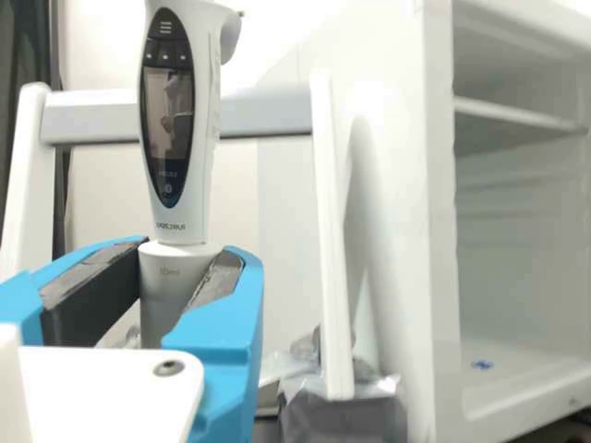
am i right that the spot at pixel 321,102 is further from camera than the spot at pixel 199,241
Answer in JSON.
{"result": true}
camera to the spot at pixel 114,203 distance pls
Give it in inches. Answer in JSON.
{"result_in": 44.0}
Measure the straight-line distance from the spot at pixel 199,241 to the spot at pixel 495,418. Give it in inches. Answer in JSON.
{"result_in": 14.0}
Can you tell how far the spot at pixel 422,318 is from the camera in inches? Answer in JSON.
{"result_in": 13.2}
